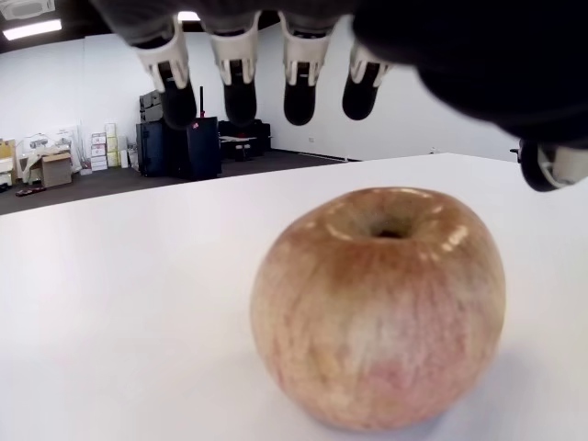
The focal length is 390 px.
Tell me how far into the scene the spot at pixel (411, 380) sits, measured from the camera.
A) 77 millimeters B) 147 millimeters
A) 77 millimeters
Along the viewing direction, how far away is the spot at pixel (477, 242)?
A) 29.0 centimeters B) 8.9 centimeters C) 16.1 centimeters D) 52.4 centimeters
B) 8.9 centimeters
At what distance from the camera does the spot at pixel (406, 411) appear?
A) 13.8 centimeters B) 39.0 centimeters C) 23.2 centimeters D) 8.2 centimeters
D) 8.2 centimeters
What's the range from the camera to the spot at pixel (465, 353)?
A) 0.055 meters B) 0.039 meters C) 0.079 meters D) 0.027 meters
C) 0.079 meters
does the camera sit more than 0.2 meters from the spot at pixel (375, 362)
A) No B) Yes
A) No
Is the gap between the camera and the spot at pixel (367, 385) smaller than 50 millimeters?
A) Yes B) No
B) No
